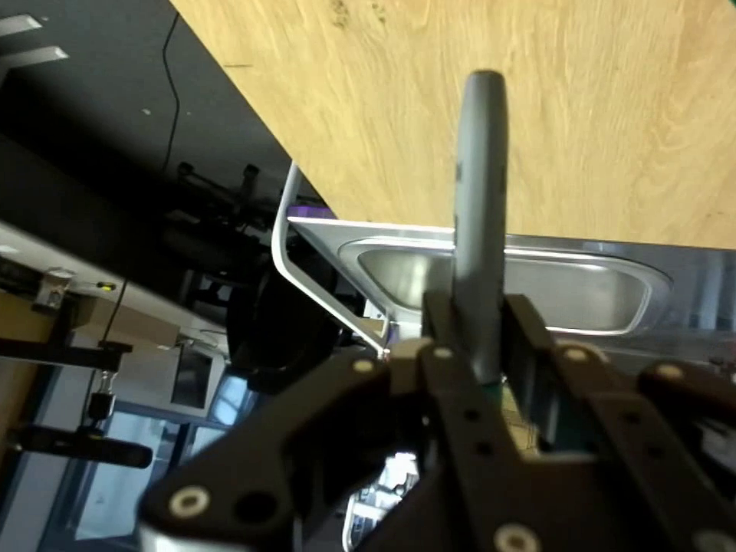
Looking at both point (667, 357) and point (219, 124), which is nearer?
point (667, 357)

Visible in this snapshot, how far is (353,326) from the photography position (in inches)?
40.36

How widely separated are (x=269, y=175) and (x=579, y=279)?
2.035 metres

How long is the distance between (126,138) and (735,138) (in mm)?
2548

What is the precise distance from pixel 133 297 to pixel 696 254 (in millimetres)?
2587

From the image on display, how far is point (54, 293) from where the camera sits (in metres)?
2.614

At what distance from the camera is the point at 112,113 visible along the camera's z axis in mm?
2320

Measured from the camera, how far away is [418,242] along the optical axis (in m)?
0.725

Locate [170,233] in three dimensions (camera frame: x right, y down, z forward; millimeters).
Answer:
(-949, -204, 2696)

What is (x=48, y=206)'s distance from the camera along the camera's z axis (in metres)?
2.762

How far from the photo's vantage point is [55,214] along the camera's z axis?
9.152ft

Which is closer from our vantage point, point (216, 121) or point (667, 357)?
point (667, 357)

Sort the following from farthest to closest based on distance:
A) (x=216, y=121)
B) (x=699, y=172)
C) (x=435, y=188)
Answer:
1. (x=216, y=121)
2. (x=435, y=188)
3. (x=699, y=172)

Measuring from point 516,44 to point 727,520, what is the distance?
1.135 ft

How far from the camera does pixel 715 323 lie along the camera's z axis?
79.8 cm

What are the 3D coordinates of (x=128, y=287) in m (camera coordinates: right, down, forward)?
(-1.095, 0.055, 2.562)

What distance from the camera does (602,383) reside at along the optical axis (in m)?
0.115

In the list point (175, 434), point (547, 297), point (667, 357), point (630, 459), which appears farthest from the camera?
point (175, 434)

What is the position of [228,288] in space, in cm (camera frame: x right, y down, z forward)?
(-77.6, 7.0, 311.1)

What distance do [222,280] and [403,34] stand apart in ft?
8.256

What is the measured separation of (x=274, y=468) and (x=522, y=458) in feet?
0.129

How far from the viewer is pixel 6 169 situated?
260.6 cm

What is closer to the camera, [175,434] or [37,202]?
[37,202]
